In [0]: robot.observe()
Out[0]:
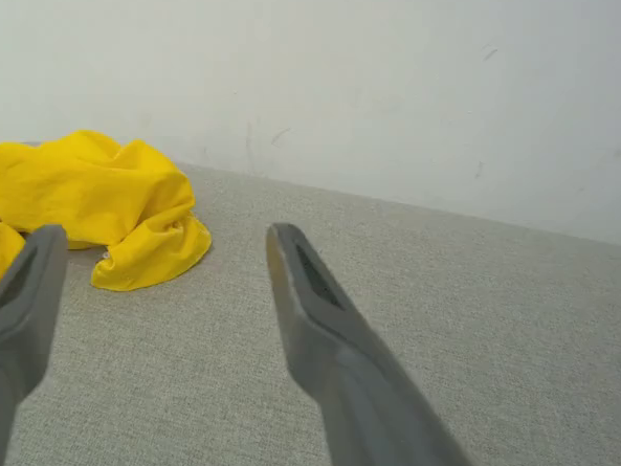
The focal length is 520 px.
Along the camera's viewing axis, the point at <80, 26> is 55.5 cm out.
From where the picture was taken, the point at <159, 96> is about 60.0 cm away.
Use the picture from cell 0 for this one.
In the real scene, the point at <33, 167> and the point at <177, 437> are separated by 17.8 cm, point to point.
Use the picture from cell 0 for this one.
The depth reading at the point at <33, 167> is 29.1 cm.
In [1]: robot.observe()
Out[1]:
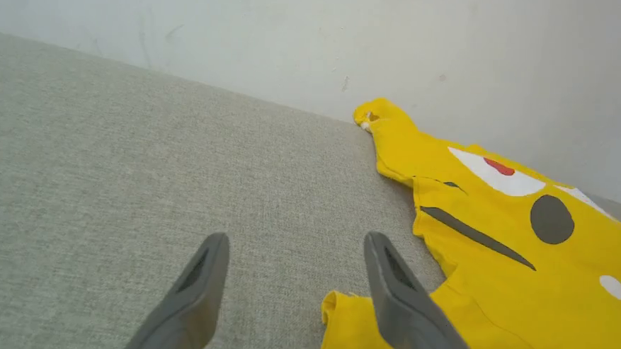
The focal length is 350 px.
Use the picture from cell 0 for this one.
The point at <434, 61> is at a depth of 55.7 cm.
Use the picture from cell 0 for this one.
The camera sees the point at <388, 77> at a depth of 56.9 cm.
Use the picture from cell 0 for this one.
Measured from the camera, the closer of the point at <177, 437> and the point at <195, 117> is the point at <177, 437>.
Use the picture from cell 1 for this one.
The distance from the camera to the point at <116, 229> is 14.6 cm.
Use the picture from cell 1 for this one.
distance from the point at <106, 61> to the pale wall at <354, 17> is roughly 27.3 cm
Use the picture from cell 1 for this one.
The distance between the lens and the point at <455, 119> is 51.0 cm.
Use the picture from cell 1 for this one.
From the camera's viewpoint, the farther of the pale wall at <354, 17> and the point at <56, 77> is the pale wall at <354, 17>.
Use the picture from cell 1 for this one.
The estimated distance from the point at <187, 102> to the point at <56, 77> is 8.9 cm.
